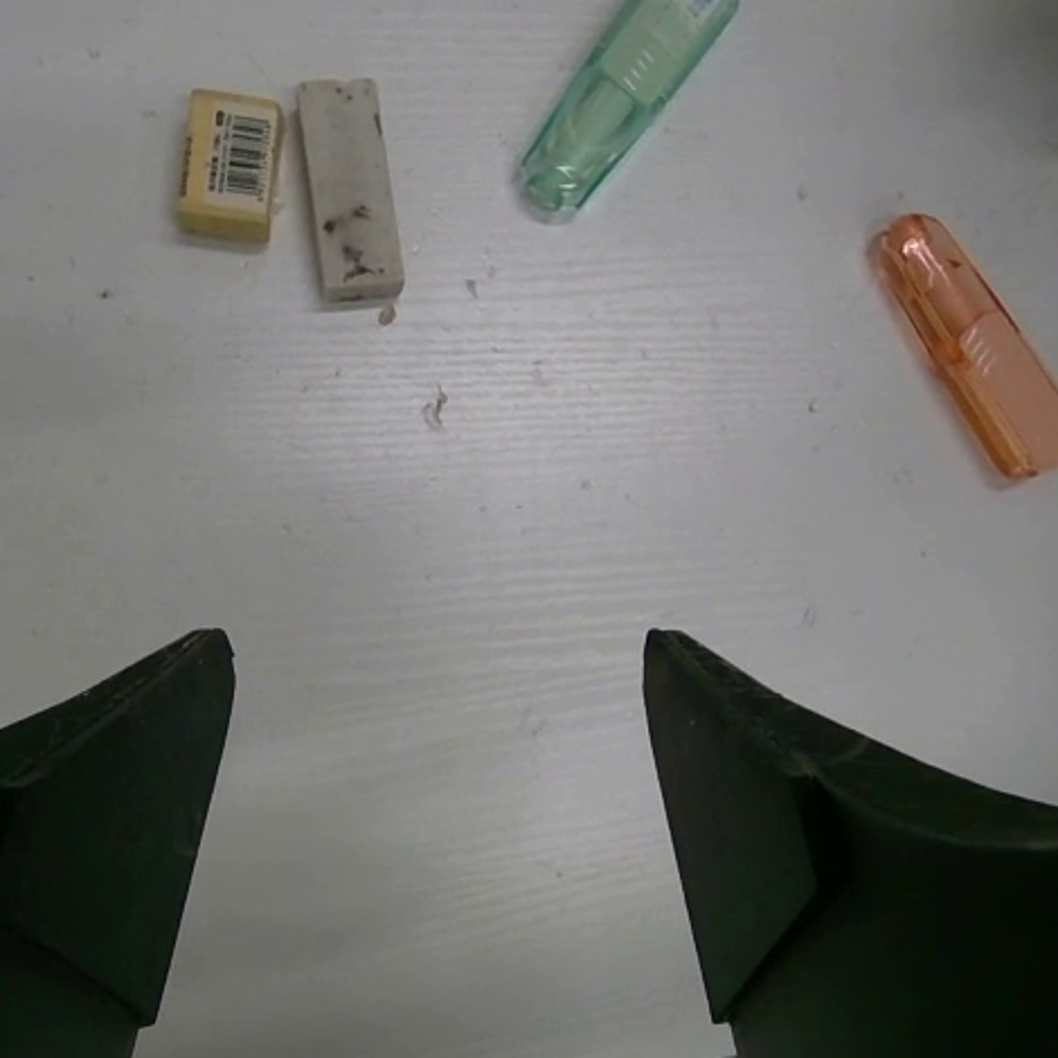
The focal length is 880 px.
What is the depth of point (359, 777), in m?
0.222
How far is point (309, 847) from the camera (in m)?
0.219
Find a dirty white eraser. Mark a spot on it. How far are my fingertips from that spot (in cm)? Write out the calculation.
Where the fingertips would meet: pixel (430, 649), depth ≈ 14.9 cm
Dirty white eraser: pixel (352, 192), depth ≈ 22.1 cm
Forward = object depth − fingertip depth = 22.1 − 14.9 = 7.2 cm
Right of the fingertips ≈ -2.3 cm
Down from the fingertips ≈ -10.7 cm
Distance = √(forward² + right² + down²) = √(7.2² + (-2.3)² + (-10.7)²) = 13.1 cm
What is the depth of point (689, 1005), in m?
0.234
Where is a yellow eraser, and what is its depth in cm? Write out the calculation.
Location: (237, 133)
Edges: (221, 236), (239, 96)
Size in pixels = √((239 − 221)² + (236 − 96)²) = 141 px
Real size ≈ 3.5 cm
Depth = focal length × real size / size in pixels = 880 × 3.5 / 141 = 21.8 cm
